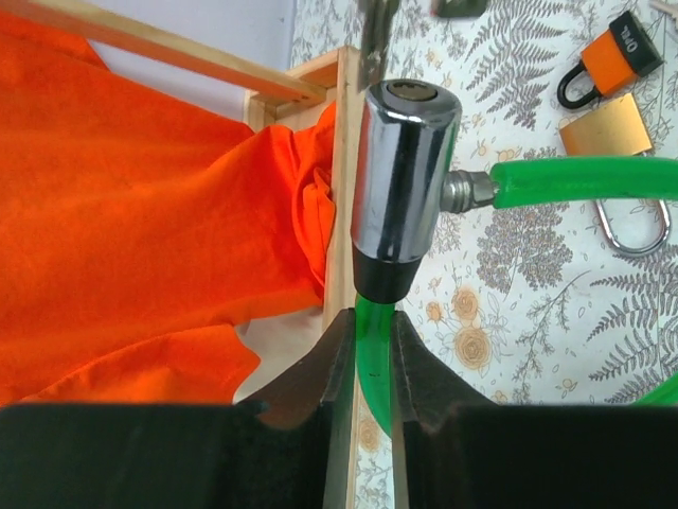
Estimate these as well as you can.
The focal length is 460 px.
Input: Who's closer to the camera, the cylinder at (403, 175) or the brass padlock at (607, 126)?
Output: The cylinder is nearer.
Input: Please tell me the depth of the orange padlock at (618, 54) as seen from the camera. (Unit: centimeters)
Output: 31.1 cm.
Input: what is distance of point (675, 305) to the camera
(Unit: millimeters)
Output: About 292 mm from the camera.
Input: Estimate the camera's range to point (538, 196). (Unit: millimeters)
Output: That's 115 mm.
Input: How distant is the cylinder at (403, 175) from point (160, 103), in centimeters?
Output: approx 54.7 cm
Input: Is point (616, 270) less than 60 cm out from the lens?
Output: Yes
